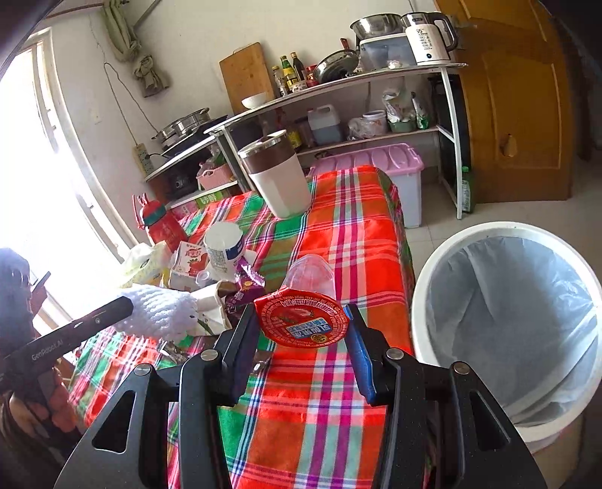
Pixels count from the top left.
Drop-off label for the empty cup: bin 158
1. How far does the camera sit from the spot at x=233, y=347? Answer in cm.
8.3 cm
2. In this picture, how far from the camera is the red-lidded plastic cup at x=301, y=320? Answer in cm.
10.2 cm
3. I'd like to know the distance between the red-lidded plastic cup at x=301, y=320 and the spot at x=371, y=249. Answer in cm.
17.7 cm
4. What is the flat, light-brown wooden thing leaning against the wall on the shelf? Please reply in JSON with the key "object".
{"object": "cutting board"}
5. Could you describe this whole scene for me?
A black two-jawed gripper holds a clear plastic cup with a red printed lid above a table covered in a bright plaid cloth, with a white bin lined with a grey bag to the right. Food packages, a white canister with a dark lid and other clutter sit on the table, and another gripper on the left holds something white and textured. Behind it are metal shelves with pans, bottles, a cutting board and a kettle, next to a wooden door.
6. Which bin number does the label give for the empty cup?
Bin 158
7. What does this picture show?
It shows a gripper holding a red-lidded plastic cup over a cluttered, plaid-covered table in a kitchen area, beside a lined bin.
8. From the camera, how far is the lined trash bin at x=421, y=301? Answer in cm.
17.8 cm
